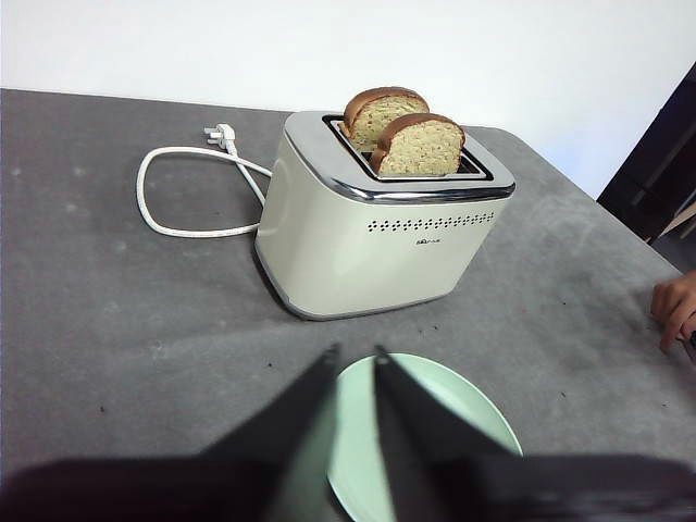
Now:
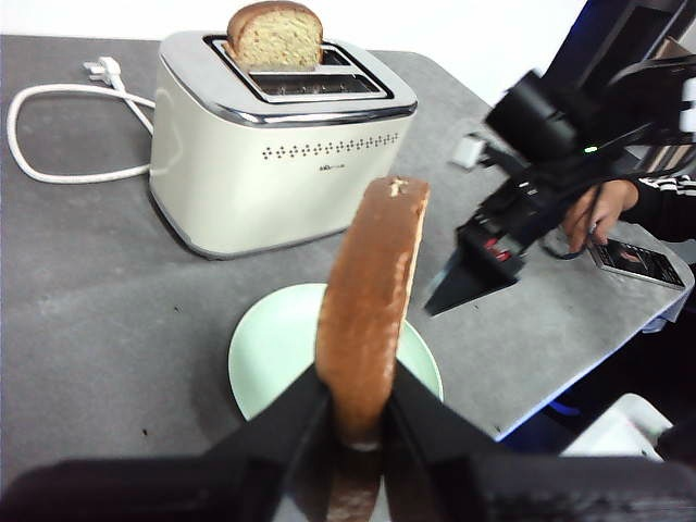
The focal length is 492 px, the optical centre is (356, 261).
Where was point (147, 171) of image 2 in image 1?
[253, 230]
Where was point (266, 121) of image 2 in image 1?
[375, 197]
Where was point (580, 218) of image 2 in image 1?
[674, 308]
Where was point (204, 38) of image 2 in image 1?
[323, 118]
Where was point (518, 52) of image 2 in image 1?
[604, 132]
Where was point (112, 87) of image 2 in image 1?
[226, 151]
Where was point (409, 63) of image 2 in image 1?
[495, 139]
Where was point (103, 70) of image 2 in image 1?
[220, 135]
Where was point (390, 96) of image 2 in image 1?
[490, 177]
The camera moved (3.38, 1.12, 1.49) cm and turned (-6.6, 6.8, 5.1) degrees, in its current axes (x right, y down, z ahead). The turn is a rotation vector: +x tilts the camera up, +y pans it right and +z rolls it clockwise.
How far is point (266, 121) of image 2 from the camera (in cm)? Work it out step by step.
Match in image 1: (375, 197)
Lens distortion: small
Without the rotation = (375, 197) rotated by (6.6, -6.8, -5.1) degrees = (308, 139)
Disparity in x = 308 - 266 = 42 px
Pixels from centre = 308 - 356 = -48 px
Depth = (focal length * move right - pixels from centre * move ahead) / disparity = (492 * 3.38 - (-48) * 1.49) / 42 = (1662.96 - (-71.52)) / 42 = 1734.48 / 42 = 41.3 cm
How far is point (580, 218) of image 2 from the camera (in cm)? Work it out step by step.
Match in image 1: (674, 308)
Lens distortion: small
Without the rotation = (674, 308) rotated by (6.6, -6.8, -5.1) degrees = (597, 226)
Disparity in x = 597 - 580 = 17 px
Pixels from centre = 597 - 356 = 241 px
Depth = (focal length * move right - pixels from centre * move ahead) / disparity = (492 * 3.38 - 241 * 1.49) / 17 = (1662.96 - 359.09) / 17 = 1303.87 / 17 = 76.7 cm
